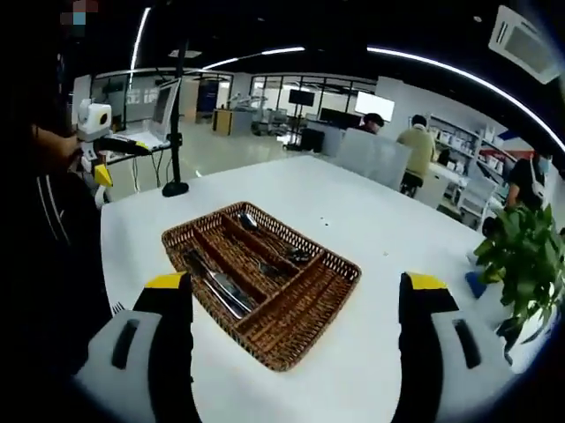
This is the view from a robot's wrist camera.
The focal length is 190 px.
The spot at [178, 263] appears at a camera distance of 0.9ft.
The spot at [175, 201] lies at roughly 1.7ft from the camera.
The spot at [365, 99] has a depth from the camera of 8.4ft.
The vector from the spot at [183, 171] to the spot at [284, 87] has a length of 15.2ft.
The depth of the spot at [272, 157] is 12.8ft.
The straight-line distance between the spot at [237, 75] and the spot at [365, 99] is 16.2ft.
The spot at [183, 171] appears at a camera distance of 8.8ft.
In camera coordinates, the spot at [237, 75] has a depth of 17.5ft.
